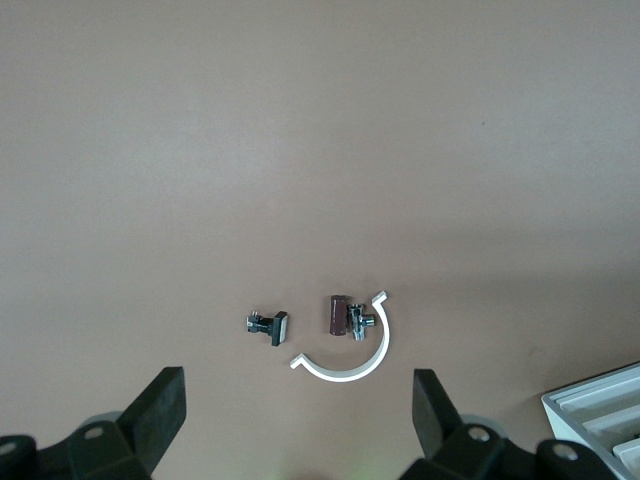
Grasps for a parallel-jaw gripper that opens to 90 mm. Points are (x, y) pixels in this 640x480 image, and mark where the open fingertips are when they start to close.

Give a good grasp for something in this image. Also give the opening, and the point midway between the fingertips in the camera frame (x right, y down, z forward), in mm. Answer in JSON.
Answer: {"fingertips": [[243, 326], [294, 323]], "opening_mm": 87, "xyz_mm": [-91, 135, 650]}

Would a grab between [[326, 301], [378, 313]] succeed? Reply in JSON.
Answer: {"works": false, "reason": "blocked"}

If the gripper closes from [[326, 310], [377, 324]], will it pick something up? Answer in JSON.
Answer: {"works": true}

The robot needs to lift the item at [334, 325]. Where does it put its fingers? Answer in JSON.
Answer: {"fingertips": [[342, 338], [356, 296]]}

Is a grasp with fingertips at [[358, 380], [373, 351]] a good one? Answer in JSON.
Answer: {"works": false, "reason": "finger_hits_object"}

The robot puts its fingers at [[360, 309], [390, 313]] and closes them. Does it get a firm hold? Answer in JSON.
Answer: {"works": false, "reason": "off_balance"}

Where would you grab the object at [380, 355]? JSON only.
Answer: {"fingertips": [[354, 361], [384, 364]]}

